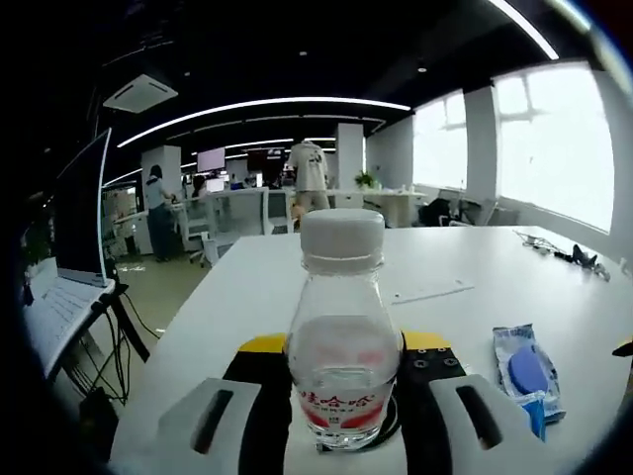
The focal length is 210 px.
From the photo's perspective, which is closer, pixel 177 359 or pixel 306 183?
pixel 177 359

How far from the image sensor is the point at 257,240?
85.8 cm

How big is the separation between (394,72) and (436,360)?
4.014 meters

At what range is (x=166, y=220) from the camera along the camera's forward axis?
2398 mm

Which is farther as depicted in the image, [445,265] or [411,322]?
[445,265]

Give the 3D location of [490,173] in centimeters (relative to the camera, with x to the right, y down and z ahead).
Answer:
(207.1, -95.6, 216.2)

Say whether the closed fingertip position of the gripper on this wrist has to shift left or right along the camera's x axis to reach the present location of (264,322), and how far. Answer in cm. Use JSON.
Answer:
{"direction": "left", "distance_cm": 13.5}

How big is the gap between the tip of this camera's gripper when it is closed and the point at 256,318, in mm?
308

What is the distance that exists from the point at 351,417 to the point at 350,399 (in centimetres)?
1.8

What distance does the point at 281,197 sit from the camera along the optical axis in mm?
1939

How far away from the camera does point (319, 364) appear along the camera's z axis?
0.075 metres

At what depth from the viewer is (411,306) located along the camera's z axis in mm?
411

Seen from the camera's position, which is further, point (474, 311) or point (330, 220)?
point (474, 311)

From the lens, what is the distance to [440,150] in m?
3.253

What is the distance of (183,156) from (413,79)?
5.963 m

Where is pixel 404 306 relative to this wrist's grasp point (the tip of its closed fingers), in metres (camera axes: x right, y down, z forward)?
(0.144, 0.080, 0.289)

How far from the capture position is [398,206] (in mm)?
3475

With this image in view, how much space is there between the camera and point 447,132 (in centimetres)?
296.8

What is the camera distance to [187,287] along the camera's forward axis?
1.884m

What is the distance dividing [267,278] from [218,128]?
5.893 m

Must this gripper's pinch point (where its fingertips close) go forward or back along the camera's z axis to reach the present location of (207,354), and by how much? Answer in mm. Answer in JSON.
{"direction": "forward", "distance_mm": 138}

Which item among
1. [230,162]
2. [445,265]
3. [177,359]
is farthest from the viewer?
[230,162]

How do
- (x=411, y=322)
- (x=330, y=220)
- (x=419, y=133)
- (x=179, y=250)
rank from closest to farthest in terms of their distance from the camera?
(x=330, y=220)
(x=411, y=322)
(x=179, y=250)
(x=419, y=133)

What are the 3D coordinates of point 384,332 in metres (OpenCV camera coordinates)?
(0.019, 0.036, 0.078)

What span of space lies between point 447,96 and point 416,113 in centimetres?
110.9

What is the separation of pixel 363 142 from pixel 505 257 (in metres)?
5.516

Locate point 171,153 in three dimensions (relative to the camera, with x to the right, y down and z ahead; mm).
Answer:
(-4092, -2239, 3612)
